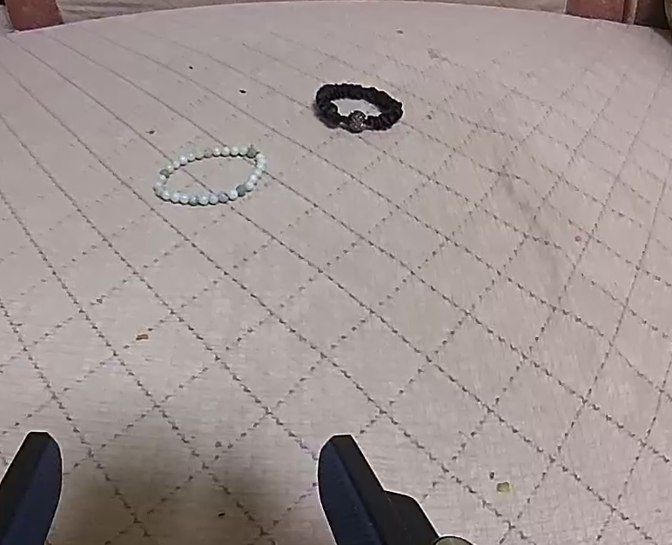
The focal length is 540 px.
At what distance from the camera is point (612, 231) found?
0.288m

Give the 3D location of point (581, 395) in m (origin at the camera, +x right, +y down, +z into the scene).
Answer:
(0.111, 0.051, 0.215)

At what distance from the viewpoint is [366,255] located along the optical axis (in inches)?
10.58

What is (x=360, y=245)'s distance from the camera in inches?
10.75

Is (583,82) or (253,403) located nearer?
(253,403)

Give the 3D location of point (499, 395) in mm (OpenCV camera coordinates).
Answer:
(71, 50, 216)

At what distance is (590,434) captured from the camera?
20.3cm

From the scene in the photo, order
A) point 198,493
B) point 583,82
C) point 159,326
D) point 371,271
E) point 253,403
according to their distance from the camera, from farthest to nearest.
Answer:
point 583,82
point 371,271
point 159,326
point 253,403
point 198,493

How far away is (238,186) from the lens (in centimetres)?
29.9

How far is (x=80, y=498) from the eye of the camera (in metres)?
0.171

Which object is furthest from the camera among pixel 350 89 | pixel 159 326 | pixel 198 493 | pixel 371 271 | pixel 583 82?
pixel 583 82

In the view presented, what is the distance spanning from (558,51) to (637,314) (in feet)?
1.020

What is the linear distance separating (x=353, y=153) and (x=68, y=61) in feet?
0.995

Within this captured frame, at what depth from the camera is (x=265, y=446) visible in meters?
0.196

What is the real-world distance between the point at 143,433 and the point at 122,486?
0.080ft

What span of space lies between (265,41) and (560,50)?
0.281m

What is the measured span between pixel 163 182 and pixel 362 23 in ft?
0.913

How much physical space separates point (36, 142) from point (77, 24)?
0.267 metres

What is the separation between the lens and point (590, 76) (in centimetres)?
42.2

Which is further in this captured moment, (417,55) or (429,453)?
(417,55)

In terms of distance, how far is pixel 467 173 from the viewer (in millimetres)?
317

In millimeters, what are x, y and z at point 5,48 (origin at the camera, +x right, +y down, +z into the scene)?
(-353, -265, 480)
